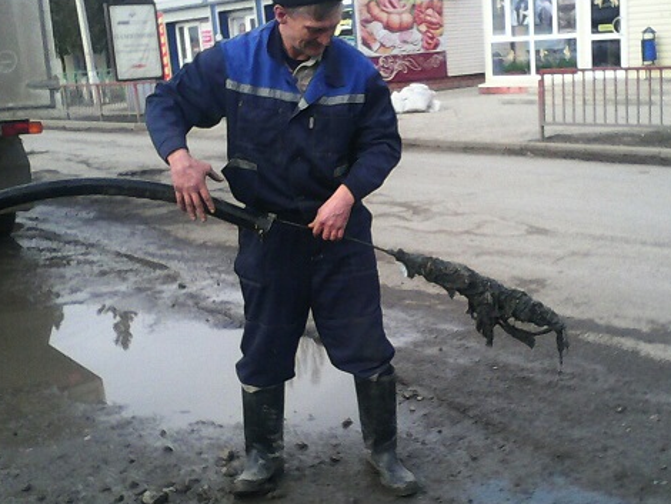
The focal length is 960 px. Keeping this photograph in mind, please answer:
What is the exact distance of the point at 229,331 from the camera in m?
5.99

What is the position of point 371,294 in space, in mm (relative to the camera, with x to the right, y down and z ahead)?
(140, 164, 3665)

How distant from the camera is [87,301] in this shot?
697 cm

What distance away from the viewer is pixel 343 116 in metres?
3.49

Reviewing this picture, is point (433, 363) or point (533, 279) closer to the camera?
point (433, 363)

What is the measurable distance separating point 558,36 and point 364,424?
1961 centimetres

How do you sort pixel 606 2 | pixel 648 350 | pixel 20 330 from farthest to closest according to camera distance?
pixel 606 2
pixel 20 330
pixel 648 350

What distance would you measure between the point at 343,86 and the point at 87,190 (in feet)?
3.35

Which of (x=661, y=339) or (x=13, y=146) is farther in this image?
(x=13, y=146)

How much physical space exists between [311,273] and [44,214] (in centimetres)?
804

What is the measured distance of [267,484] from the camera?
3726mm

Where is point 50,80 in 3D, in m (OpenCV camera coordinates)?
(-2.42, -1.46, 8.23)

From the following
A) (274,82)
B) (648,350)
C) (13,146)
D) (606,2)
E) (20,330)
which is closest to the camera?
(274,82)

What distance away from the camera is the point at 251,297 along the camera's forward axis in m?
3.70

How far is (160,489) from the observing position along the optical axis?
3818 millimetres

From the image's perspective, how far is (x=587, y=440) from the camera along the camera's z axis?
13.0 feet

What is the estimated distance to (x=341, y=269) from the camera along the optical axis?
11.9ft

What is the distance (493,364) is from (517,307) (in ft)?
4.55

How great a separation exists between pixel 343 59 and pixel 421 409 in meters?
1.74

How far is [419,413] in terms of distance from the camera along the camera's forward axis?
439 cm

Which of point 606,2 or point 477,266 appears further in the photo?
point 606,2

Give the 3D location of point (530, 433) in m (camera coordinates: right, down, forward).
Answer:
(0.84, 0.78, 4.07)

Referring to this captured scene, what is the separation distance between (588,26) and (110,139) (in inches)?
426
